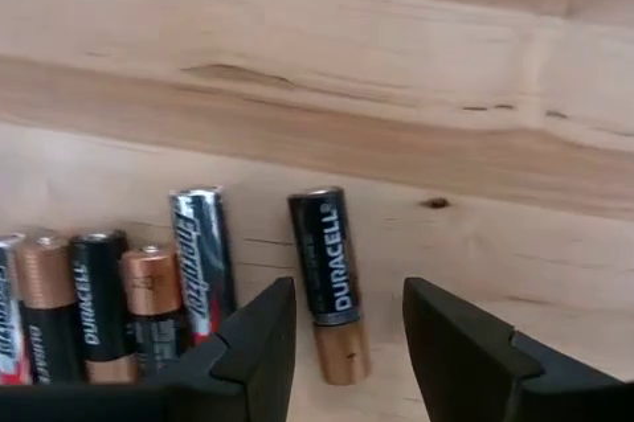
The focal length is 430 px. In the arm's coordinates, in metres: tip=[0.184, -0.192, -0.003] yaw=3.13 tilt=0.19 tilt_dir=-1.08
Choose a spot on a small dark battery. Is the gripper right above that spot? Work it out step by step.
Small dark battery: at (150, 262)
Spot straight below the gripper: (357, 291)
Error right in the picture ≈ -0.051 m
Error up in the picture ≈ 0.008 m
Picture right, in the arm's axes = (cos(yaw), sin(yaw)) = (cos(3.13), sin(3.13)) = (-1.000, 0.012)
Picture up, in the arm's axes = (-sin(yaw), cos(yaw)) = (-0.012, -1.000)
Move = error right * picture right + error up * picture up = -0.051 * (-1.000, 0.012) + 0.008 * (-0.012, -1.000) = (0.051, -0.009) m
Target = tip + move = (0.184, -0.192) + (0.051, -0.009) = (0.235, -0.201) m
Distance to move = sqrt(0.051^2 + (-0.009)^2) = 0.052 m
Lined up (within 0.02 m)? 0.052 >= 0.02, so no
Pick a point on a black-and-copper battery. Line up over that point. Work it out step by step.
Black-and-copper battery: at (317, 205)
Spot straight below the gripper: (357, 291)
Error right in the picture ≈ -0.010 m
Error up in the picture ≈ 0.023 m
Picture right, in the arm's axes = (cos(yaw), sin(yaw)) = (cos(3.13), sin(3.13)) = (-1.000, 0.012)
Picture up, in the arm's axes = (-sin(yaw), cos(yaw)) = (-0.012, -1.000)
Move = error right * picture right + error up * picture up = -0.010 * (-1.000, 0.012) + 0.023 * (-0.012, -1.000) = (0.010, -0.023) m
Target = tip + move = (0.184, -0.192) + (0.010, -0.023) = (0.194, -0.215) m
Distance to move = sqrt(0.010^2 + (-0.023)^2) = 0.025 m
Lined up already (within 0.02 m)? 0.025 >= 0.02, so no
